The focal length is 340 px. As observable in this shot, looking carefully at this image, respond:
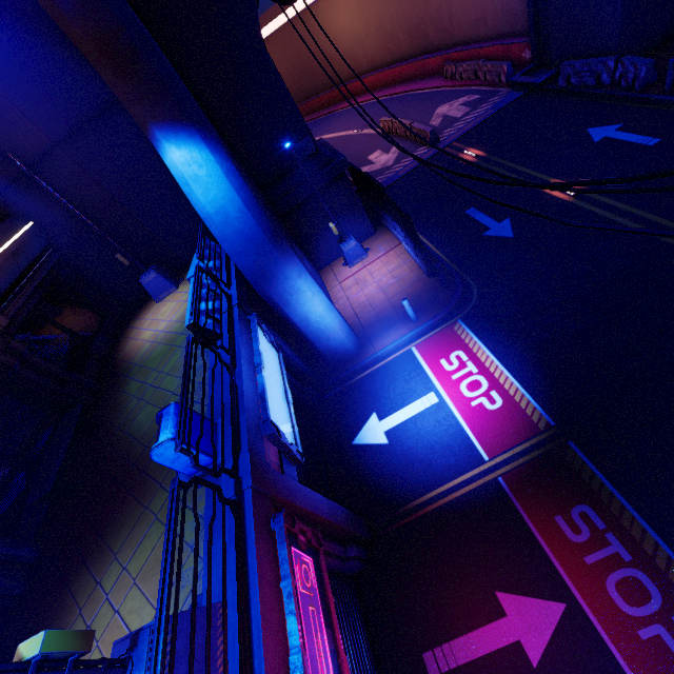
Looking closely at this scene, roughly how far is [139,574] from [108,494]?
247 cm

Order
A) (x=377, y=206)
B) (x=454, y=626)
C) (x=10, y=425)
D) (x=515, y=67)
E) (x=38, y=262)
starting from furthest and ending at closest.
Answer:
(x=515, y=67), (x=377, y=206), (x=38, y=262), (x=10, y=425), (x=454, y=626)

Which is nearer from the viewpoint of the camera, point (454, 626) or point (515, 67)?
point (454, 626)

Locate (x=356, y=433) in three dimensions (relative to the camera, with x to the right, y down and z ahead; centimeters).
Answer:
(61, 303, 1059)

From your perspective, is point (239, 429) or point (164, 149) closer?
point (239, 429)

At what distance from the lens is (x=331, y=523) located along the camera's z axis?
7.04 metres

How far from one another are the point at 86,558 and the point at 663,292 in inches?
570

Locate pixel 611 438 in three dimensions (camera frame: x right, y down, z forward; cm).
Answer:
(600, 222, 737)

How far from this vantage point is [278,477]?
6078mm

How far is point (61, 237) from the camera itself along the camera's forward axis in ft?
39.6

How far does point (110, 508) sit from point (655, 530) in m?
10.7

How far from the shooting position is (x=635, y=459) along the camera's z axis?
696cm

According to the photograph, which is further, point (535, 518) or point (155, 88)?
point (155, 88)

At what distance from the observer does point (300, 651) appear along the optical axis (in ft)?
12.3

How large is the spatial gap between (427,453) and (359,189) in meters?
13.7

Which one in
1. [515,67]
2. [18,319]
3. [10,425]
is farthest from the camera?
[515,67]

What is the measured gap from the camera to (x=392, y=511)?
28.5ft

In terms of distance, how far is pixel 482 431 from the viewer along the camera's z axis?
877 centimetres

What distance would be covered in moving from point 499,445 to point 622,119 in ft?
46.3

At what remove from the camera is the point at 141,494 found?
22.7ft

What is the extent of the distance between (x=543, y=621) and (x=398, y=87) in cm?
3449

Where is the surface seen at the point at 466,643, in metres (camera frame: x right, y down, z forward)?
(2.51, 5.98, 6.57)

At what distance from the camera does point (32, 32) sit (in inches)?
384
